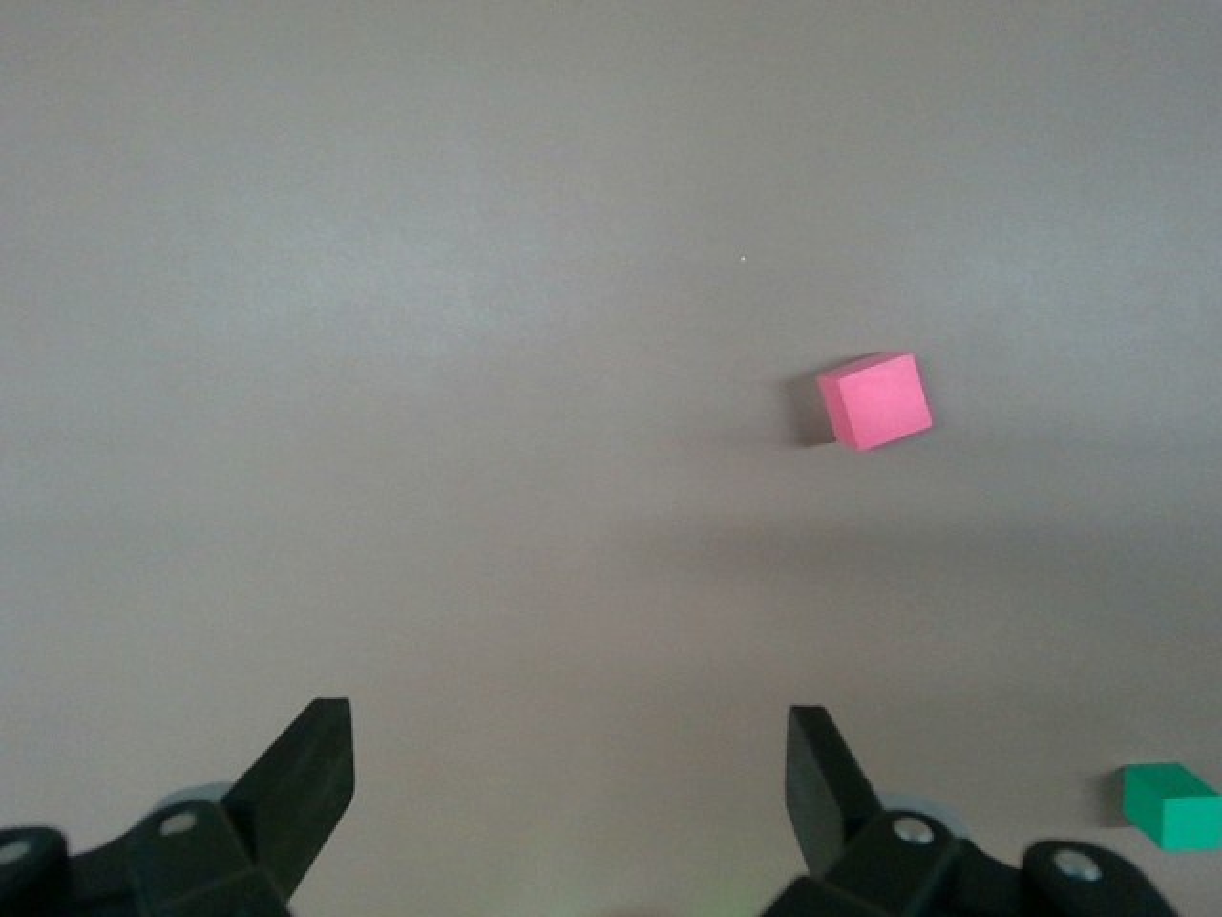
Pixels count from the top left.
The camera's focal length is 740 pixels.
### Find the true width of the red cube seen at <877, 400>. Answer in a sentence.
The red cube seen at <877, 400> has a width of 6.9 centimetres.

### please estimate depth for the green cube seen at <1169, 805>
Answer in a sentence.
Seen from the camera, the green cube seen at <1169, 805> lies at a depth of 62.4 centimetres.

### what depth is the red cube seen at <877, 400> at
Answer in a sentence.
Along the camera's viewing axis, the red cube seen at <877, 400> is 56.0 centimetres out.

